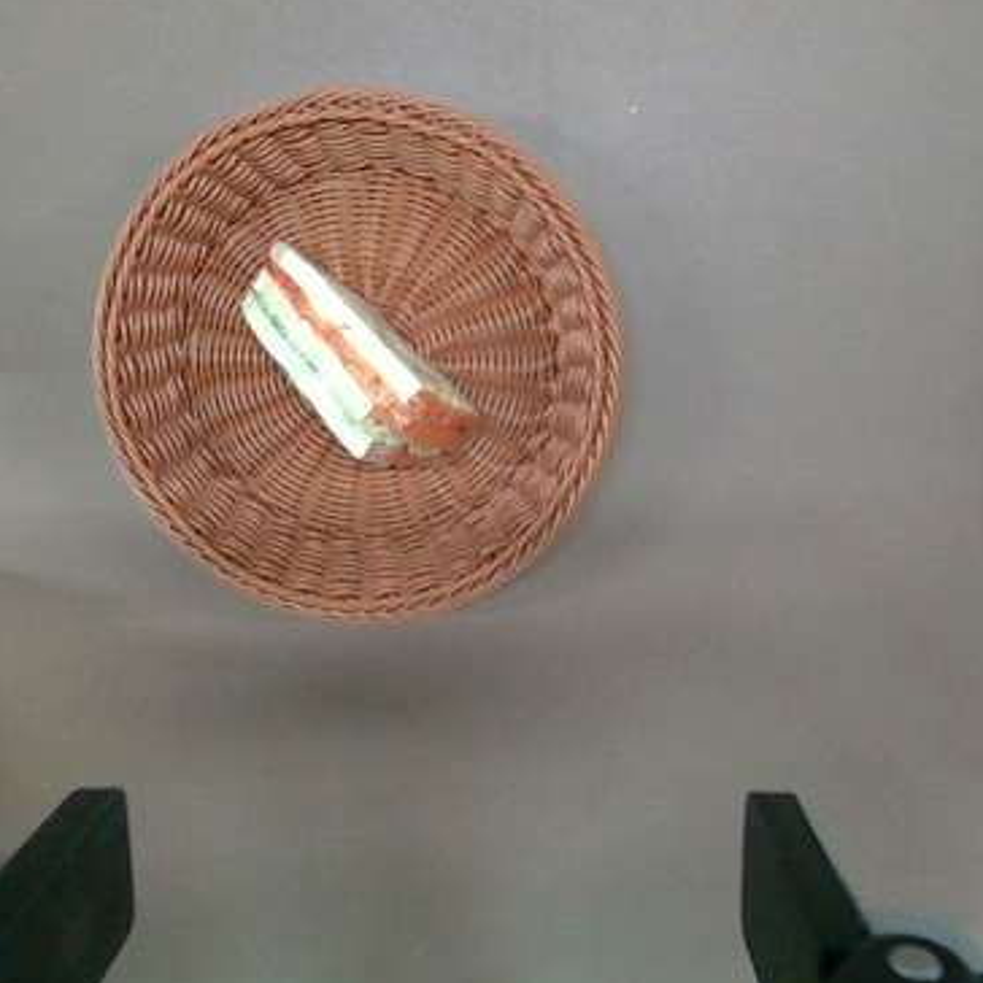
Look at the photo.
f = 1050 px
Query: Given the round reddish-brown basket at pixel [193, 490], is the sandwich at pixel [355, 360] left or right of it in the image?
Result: right
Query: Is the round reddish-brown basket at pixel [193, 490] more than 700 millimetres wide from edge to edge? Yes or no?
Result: No
